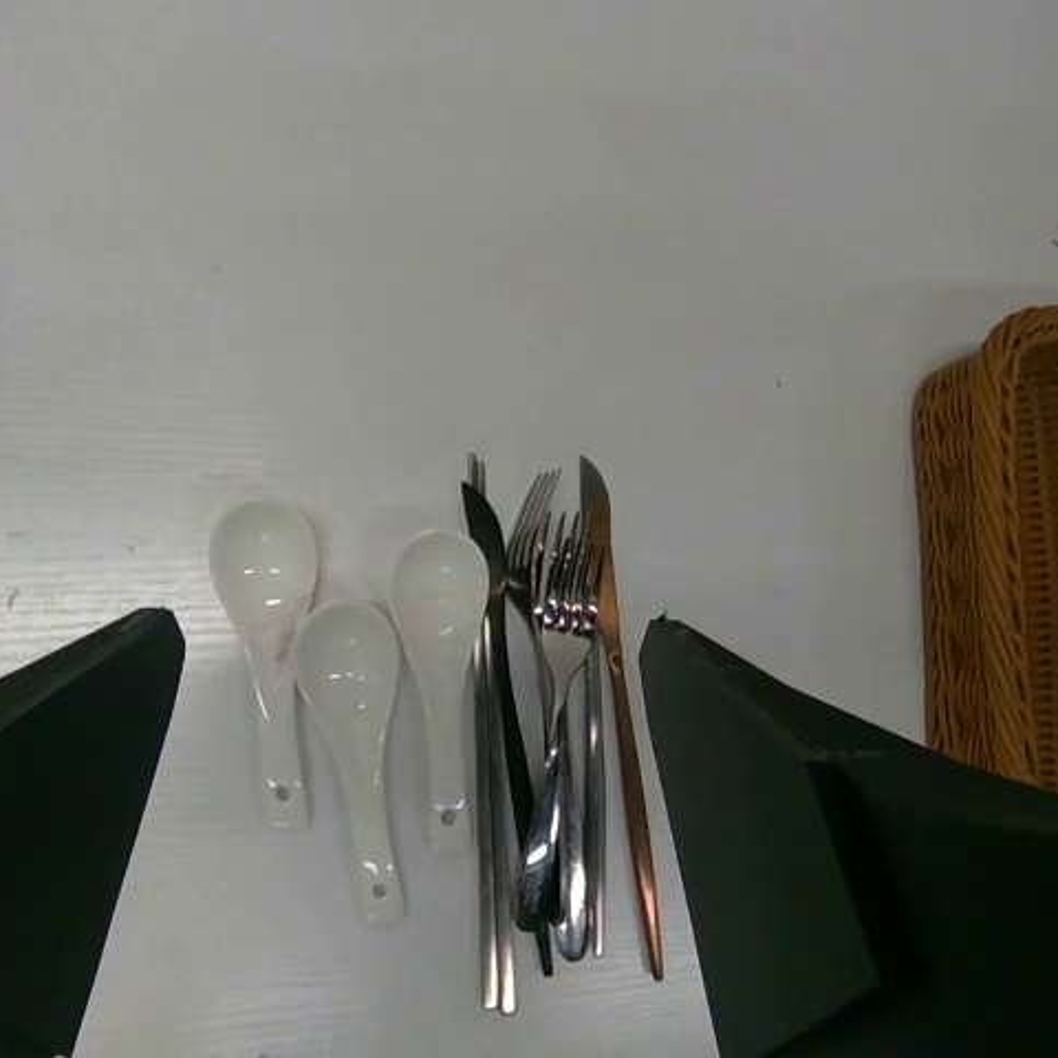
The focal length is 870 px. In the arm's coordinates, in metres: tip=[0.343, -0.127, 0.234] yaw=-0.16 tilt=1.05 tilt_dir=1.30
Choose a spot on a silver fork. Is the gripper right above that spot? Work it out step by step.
Silver fork: at (567, 571)
Going straight down, the gripper lands at: (325, 657)
Gap right in the picture ≈ 0.105 m
Gap up in the picture ≈ 0.038 m
Picture right, in the arm's axes = (cos(yaw), sin(yaw)) = (cos(-0.16), sin(-0.16)) = (0.987, -0.159)
Picture up, in the arm's axes = (-sin(yaw), cos(yaw)) = (0.159, 0.987)
Move = gap right × picture right + gap up × picture up = 0.105 × (0.987, -0.159) + 0.038 × (0.159, 0.987) = (0.110, 0.021) m
Goal = tip + move = (0.343, -0.127) + (0.110, 0.021) = (0.453, -0.106) m
Length of the move = √(0.110² + 0.021²) = 0.112 m
Lined up (within 0.02 m)? 0.112 ≥ 0.02, so no
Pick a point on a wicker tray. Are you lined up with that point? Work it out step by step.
Wicker tray: at (1052, 673)
Going straight down, the gripper lands at: (325, 657)
Gap right in the picture ≈ 0.348 m
Gap up in the picture ≈ -0.006 m
Picture right, in the arm's axes = (cos(yaw), sin(yaw)) = (cos(-0.16), sin(-0.16)) = (0.987, -0.159)
Picture up, in the arm's axes = (-sin(yaw), cos(yaw)) = (0.159, 0.987)
Move = gap right × picture right + gap up × picture up = 0.348 × (0.987, -0.159) + (-0.006) × (0.159, 0.987) = (0.343, -0.061) m
Goal = tip + move = (0.343, -0.127) + (0.343, -0.061) = (0.686, -0.188) m
Length of the move = √(0.343² + (-0.061)²) = 0.348 m
Lined up (within 0.02 m)? 0.348 ≥ 0.02, so no
